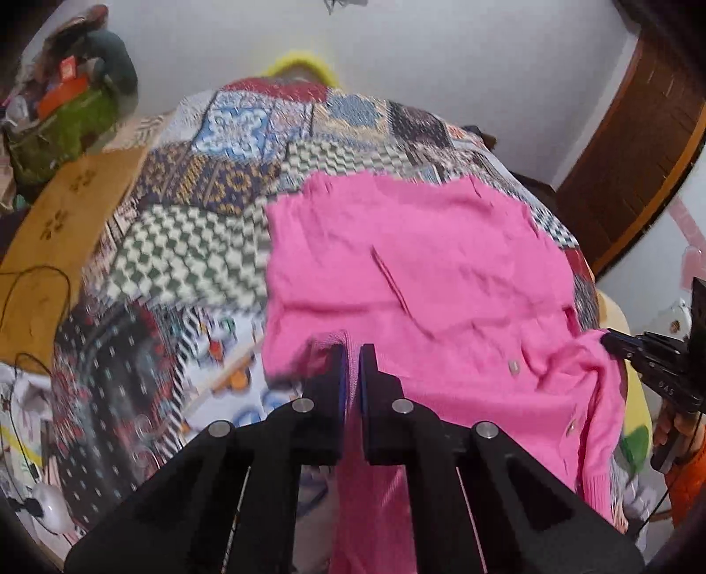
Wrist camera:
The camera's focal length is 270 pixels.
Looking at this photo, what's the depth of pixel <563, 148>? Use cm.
151.8
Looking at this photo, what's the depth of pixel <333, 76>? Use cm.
104.3
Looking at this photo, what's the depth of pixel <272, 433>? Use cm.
6.4
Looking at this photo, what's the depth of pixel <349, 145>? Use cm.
44.0
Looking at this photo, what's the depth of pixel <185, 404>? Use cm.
16.6
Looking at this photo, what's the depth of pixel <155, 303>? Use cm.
20.5
